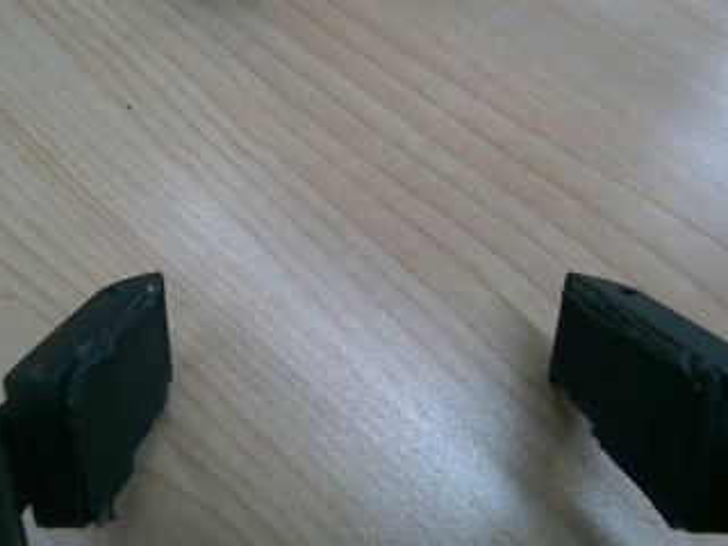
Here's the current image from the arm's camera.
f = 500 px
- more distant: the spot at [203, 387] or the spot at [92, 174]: the spot at [92, 174]
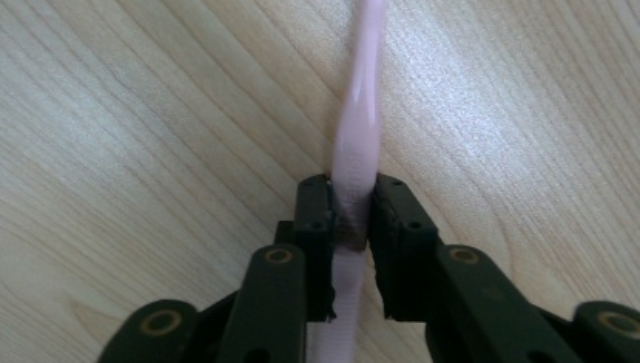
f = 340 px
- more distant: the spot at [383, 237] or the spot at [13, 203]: the spot at [13, 203]
